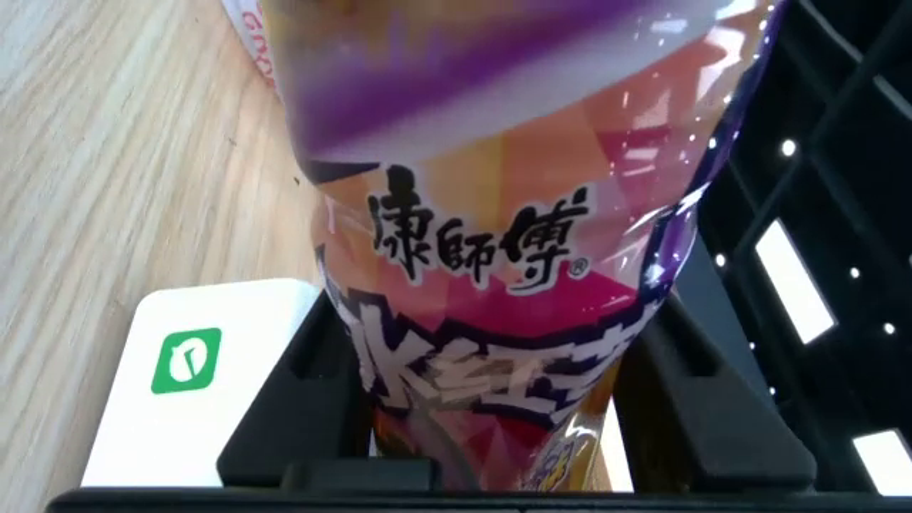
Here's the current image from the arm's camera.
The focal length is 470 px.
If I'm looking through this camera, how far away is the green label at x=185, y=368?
approx. 12.0 cm
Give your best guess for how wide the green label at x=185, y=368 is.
approx. 1.6 cm
